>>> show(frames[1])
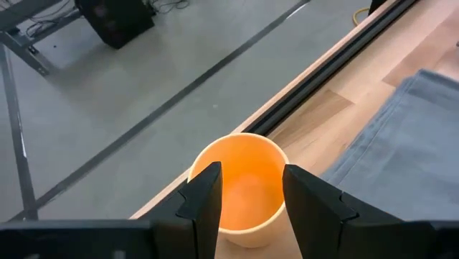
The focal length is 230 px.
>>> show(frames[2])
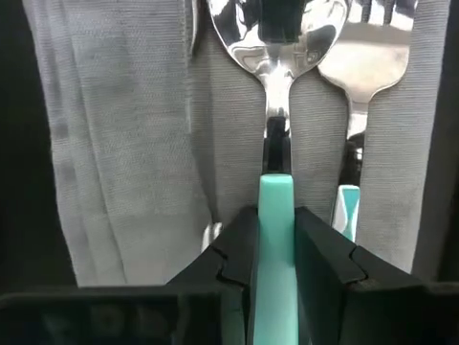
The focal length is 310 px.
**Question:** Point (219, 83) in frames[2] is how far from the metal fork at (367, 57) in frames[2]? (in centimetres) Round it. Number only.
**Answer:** 4

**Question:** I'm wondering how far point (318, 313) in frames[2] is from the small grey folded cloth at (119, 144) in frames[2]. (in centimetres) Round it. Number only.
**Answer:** 7

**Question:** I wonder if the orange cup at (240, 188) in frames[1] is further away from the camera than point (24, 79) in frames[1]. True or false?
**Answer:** false

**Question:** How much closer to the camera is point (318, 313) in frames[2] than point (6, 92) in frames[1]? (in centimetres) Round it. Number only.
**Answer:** 218

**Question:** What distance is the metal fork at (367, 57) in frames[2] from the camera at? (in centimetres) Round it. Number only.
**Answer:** 8

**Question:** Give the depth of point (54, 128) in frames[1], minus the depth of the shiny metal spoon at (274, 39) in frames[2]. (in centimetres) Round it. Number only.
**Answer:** 166

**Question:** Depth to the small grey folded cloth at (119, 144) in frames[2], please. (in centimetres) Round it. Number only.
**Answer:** 9

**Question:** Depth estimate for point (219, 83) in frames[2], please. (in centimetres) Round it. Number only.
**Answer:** 9

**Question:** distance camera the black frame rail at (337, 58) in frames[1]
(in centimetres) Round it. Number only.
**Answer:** 36

